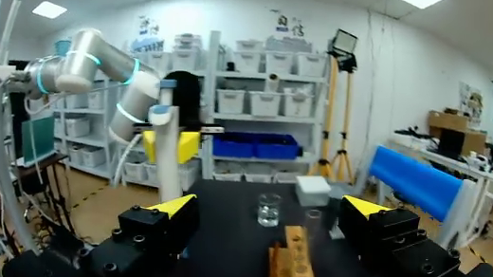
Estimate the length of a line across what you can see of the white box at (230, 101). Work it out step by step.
Actual size ~ 24.7 cm
Edges: (218, 101), (243, 101)
Size in pixels = 243 - 218 = 25 px
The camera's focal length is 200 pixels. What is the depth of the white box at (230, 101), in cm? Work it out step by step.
Depth = focal length * actual size / size in pixels = 200 * 24.7 / 25 = 197.6 cm
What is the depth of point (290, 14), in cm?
232.0
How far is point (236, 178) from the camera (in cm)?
205.2
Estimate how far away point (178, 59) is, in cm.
188.8
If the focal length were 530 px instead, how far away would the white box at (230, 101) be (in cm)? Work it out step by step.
Depth = focal length * actual size / size in pixels = 530 * 24.7 / 25 = 523.6 cm
